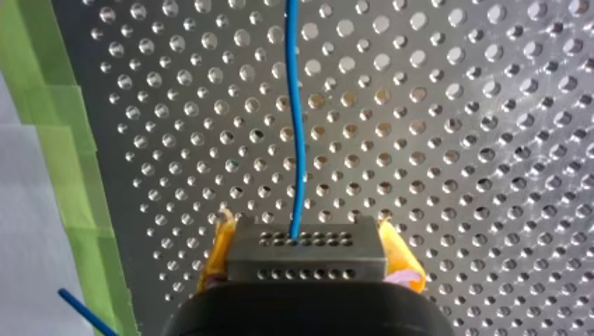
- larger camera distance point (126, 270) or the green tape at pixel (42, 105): point (126, 270)
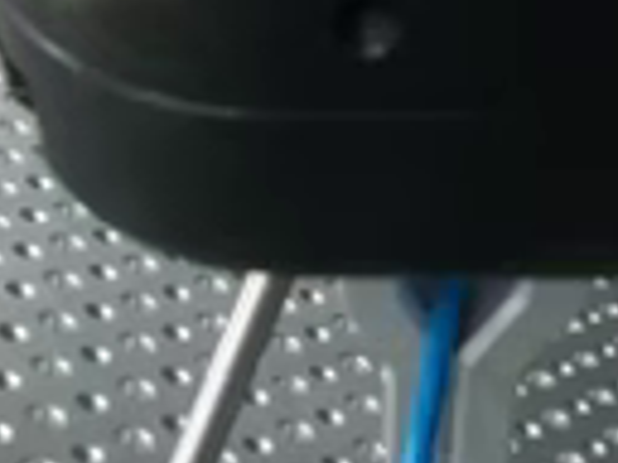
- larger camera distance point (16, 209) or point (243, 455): point (16, 209)
